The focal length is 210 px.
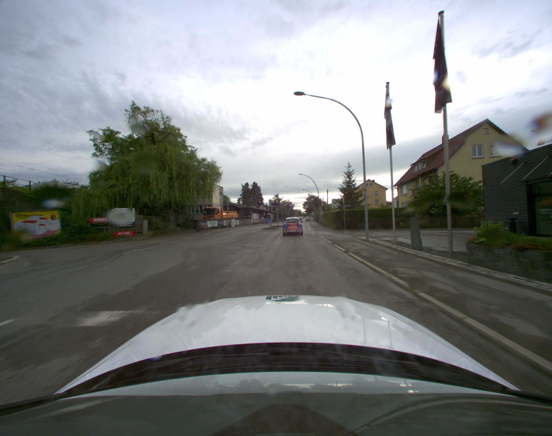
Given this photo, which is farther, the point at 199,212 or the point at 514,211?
the point at 199,212

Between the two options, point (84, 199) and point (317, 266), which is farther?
point (84, 199)

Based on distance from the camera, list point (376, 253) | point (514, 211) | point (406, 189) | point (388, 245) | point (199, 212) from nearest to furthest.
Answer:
point (376, 253) < point (388, 245) < point (514, 211) < point (406, 189) < point (199, 212)

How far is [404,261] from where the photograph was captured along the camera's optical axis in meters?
6.38

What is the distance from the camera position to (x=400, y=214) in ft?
67.2

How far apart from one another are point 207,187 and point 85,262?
19.1 m

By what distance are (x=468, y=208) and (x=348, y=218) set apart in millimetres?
11867

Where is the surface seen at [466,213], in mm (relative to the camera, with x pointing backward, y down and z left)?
(-22967, -400, -20760)

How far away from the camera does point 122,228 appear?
21.1 m

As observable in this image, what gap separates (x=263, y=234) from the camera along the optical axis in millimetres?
19427

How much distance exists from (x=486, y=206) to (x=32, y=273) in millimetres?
21681

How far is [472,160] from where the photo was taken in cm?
2297

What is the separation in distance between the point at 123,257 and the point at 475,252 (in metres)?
12.1

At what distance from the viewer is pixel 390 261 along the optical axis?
6420mm

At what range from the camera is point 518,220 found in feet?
36.6

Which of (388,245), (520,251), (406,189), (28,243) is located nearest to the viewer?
(520,251)

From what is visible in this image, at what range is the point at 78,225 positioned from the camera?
19401 mm

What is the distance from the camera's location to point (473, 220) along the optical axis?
19874mm

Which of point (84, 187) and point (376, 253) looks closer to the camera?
point (376, 253)

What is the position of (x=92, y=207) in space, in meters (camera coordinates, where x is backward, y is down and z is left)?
(-22.08, -0.96, 19.99)

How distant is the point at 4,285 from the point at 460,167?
33157 millimetres

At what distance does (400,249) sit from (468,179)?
17.2m

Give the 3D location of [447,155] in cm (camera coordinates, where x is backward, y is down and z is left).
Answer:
(-681, -200, -552)
